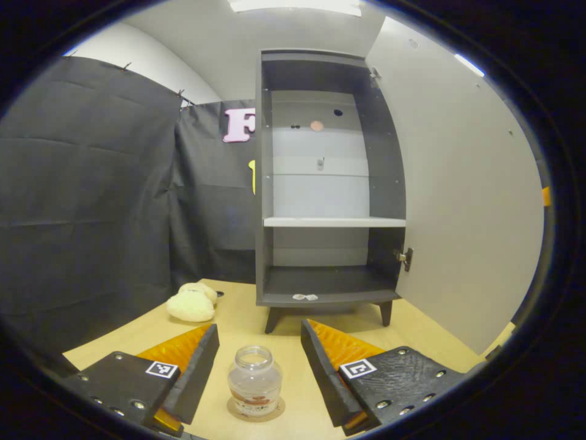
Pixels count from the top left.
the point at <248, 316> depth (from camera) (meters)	0.54
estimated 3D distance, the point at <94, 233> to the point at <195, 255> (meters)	0.62
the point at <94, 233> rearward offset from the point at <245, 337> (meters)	0.10
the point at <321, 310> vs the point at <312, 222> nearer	point at <312, 222>
